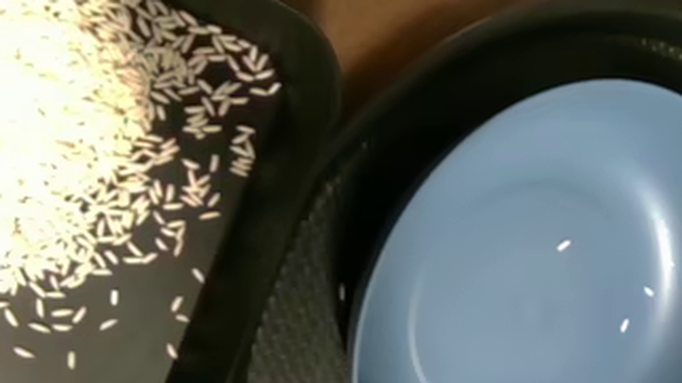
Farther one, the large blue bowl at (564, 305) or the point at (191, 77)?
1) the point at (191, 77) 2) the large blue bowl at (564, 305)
2)
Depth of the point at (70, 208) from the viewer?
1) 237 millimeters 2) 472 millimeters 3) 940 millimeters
1)
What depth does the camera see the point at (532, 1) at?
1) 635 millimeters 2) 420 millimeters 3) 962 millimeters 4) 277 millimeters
4)
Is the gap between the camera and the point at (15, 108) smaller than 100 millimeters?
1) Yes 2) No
2)
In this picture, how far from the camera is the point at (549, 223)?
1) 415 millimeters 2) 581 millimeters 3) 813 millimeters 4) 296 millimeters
4)
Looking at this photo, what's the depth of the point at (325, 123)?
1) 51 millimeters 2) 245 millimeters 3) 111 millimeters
2)
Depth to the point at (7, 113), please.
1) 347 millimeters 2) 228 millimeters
2)
